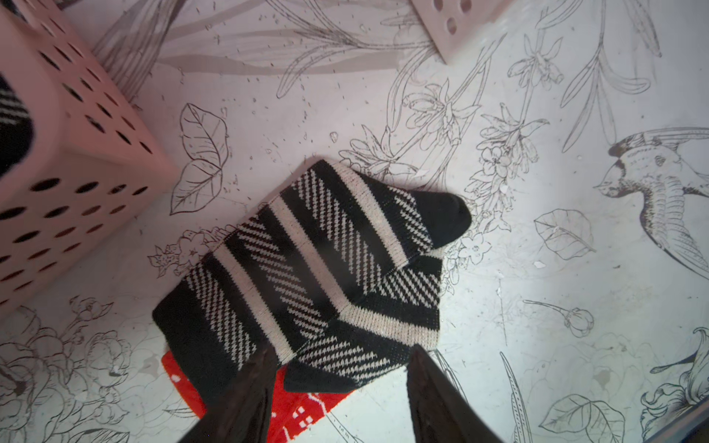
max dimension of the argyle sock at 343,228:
16 cm
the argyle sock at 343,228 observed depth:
15 cm
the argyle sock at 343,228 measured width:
7 cm
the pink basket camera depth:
9 cm
